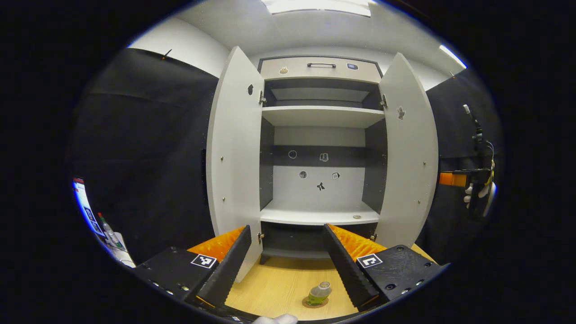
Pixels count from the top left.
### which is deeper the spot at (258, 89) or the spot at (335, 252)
The spot at (258, 89)

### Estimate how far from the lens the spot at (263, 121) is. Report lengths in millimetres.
534 mm

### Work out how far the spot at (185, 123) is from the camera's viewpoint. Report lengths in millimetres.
699 mm

